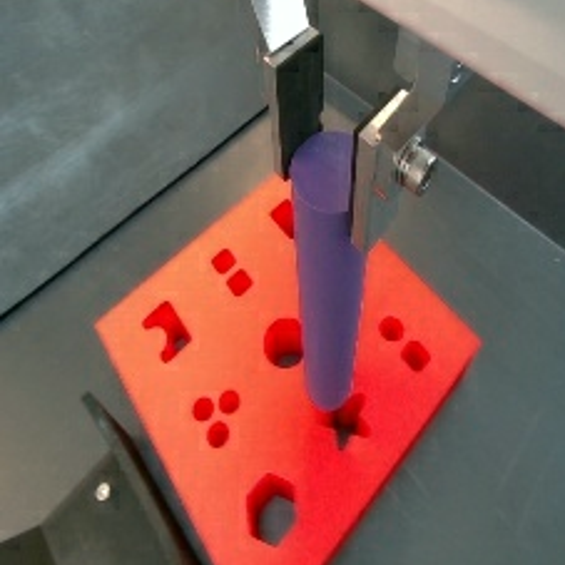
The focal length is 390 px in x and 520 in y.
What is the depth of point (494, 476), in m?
0.312
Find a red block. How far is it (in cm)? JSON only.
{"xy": [207, 352], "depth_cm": 31.2}
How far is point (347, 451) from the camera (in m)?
0.275
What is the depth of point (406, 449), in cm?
28.1
